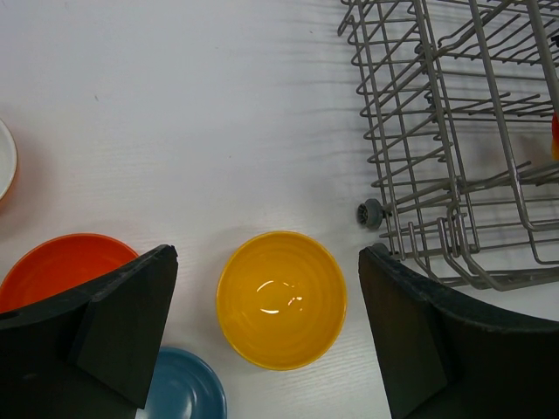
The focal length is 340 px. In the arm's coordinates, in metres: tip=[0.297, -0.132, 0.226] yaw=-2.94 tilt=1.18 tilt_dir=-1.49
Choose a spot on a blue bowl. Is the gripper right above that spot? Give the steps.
Blue bowl: pixel (185, 390)
Going straight down, the gripper lands at: (225, 282)
Error right in the image ≈ -0.030 m
Error up in the image ≈ -0.095 m
Image right, in the arm's axes = (cos(yaw), sin(yaw)) = (cos(-2.94), sin(-2.94)) = (-0.980, -0.200)
Image up, in the arm's axes = (-sin(yaw), cos(yaw)) = (0.200, -0.980)
Move = error right * image right + error up * image up = -0.030 * (-0.980, -0.200) + (-0.095) * (0.200, -0.980) = (0.010, 0.099) m
New position = tip + move = (0.297, -0.132) + (0.010, 0.099) = (0.307, -0.033) m
Distance to move = sqrt(0.010^2 + 0.099^2) = 0.100 m
Lined up (within 0.02 m)? 0.100 >= 0.02, so no
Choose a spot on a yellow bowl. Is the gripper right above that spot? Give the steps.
Yellow bowl: pixel (282, 300)
Going straight down, the gripper lands at: (225, 282)
Error right in the image ≈ 0.059 m
Error up in the image ≈ -0.015 m
Image right, in the arm's axes = (cos(yaw), sin(yaw)) = (cos(-2.94), sin(-2.94)) = (-0.980, -0.200)
Image up, in the arm's axes = (-sin(yaw), cos(yaw)) = (0.200, -0.980)
Move = error right * image right + error up * image up = 0.059 * (-0.980, -0.200) + (-0.015) * (0.200, -0.980) = (-0.061, 0.003) m
New position = tip + move = (0.297, -0.132) + (-0.061, 0.003) = (0.236, -0.129) m
Distance to move = sqrt((-0.061)^2 + 0.003^2) = 0.061 m
Lined up (within 0.02 m)? 0.061 >= 0.02, so no
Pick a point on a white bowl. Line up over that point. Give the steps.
White bowl: pixel (9, 153)
Going straight down, the gripper lands at: (225, 282)
Error right in the image ≈ -0.187 m
Error up in the image ≈ 0.105 m
Image right, in the arm's axes = (cos(yaw), sin(yaw)) = (cos(-2.94), sin(-2.94)) = (-0.980, -0.200)
Image up, in the arm's axes = (-sin(yaw), cos(yaw)) = (0.200, -0.980)
Move = error right * image right + error up * image up = -0.187 * (-0.980, -0.200) + 0.105 * (0.200, -0.980) = (0.204, -0.065) m
New position = tip + move = (0.297, -0.132) + (0.204, -0.065) = (0.501, -0.197) m
Distance to move = sqrt(0.204^2 + (-0.065)^2) = 0.214 m
Lined up already (within 0.02 m)? 0.214 >= 0.02, so no
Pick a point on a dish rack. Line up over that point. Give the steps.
Dish rack: pixel (458, 92)
Going straight down, the gripper lands at: (225, 282)
Error right in the image ≈ 0.312 m
Error up in the image ≈ 0.265 m
Image right, in the arm's axes = (cos(yaw), sin(yaw)) = (cos(-2.94), sin(-2.94)) = (-0.980, -0.200)
Image up, in the arm's axes = (-sin(yaw), cos(yaw)) = (0.200, -0.980)
Move = error right * image right + error up * image up = 0.312 * (-0.980, -0.200) + 0.265 * (0.200, -0.980) = (-0.253, -0.322) m
New position = tip + move = (0.297, -0.132) + (-0.253, -0.322) = (0.044, -0.454) m
Distance to move = sqrt((-0.253)^2 + (-0.322)^2) = 0.410 m
Lined up already (within 0.02 m)? 0.410 >= 0.02, so no
